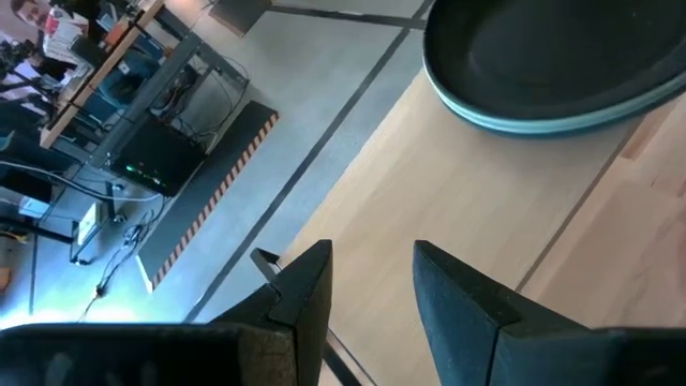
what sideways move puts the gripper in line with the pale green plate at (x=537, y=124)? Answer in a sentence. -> To be in line with the pale green plate at (x=537, y=124), the fingertips should slide 11.6cm to the right.
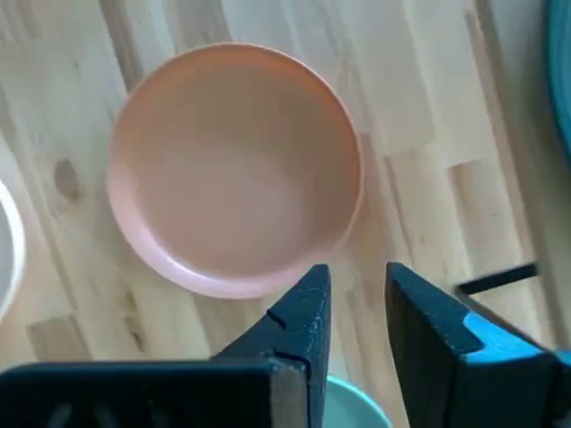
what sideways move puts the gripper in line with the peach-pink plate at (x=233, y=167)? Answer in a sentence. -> To be in line with the peach-pink plate at (x=233, y=167), the fingertips should slide 8.1cm to the left.
